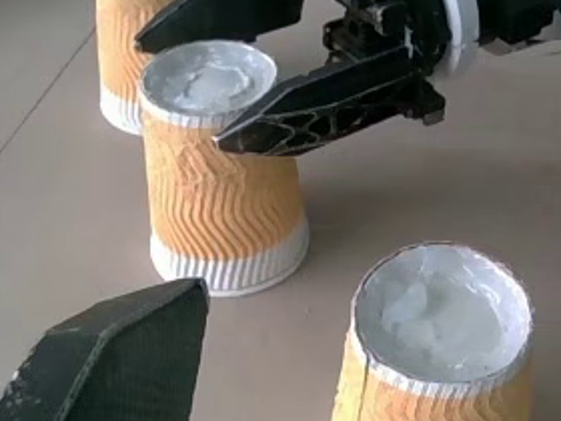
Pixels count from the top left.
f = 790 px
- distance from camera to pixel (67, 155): 40.9 cm
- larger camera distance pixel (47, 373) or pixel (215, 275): Pixel (215, 275)
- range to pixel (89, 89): 45.1 cm
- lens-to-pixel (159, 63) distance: 31.0 cm
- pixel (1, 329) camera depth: 32.7 cm
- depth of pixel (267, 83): 29.6 cm
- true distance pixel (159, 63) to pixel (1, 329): 12.2 cm
